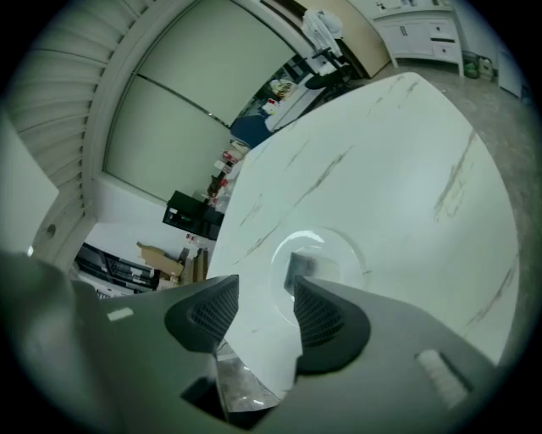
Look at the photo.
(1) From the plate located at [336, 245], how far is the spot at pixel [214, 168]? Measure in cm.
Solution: 245 cm.
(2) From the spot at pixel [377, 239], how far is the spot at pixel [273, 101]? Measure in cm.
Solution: 244 cm.
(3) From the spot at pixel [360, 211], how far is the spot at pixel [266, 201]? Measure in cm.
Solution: 23 cm.
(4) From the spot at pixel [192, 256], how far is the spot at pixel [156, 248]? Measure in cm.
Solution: 99 cm.
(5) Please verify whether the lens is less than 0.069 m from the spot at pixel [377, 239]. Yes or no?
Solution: No.
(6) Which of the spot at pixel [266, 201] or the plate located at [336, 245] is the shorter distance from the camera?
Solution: The plate located at [336, 245].
